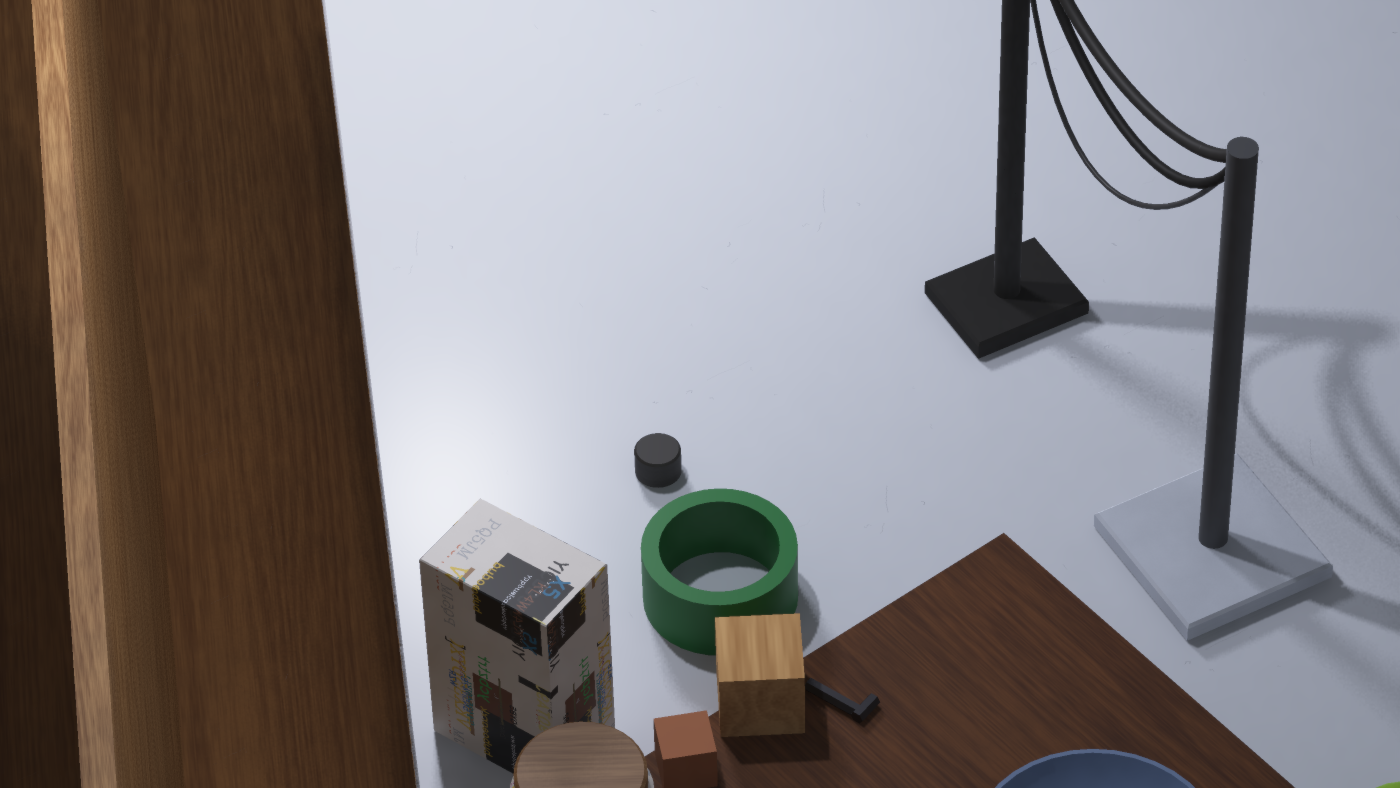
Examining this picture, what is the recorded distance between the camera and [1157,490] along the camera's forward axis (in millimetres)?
3370

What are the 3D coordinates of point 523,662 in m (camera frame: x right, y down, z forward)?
(-0.106, 0.161, 3.148)

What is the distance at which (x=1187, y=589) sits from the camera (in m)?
3.31

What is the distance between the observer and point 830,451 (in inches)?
134.62

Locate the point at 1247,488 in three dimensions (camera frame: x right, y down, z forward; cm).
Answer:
(35.0, 6.0, 336.9)

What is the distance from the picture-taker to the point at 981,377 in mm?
3462

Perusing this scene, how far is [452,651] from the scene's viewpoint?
3.19m

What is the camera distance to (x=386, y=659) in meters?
4.38

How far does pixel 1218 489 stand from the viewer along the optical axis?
3294 mm

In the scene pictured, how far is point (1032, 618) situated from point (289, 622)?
4.024ft

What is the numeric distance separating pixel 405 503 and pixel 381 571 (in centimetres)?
105.8

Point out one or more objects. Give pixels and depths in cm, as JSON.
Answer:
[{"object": "box", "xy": [513, 634], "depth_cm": 313.5}, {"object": "hex key", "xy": [843, 701], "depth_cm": 326.2}]

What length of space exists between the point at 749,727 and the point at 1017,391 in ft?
1.12

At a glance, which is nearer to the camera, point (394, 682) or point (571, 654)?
point (571, 654)

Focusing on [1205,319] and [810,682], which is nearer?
[810,682]

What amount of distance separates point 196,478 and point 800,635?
1.38 metres

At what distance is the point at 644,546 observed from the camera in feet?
10.83

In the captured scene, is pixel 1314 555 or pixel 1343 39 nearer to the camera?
pixel 1314 555
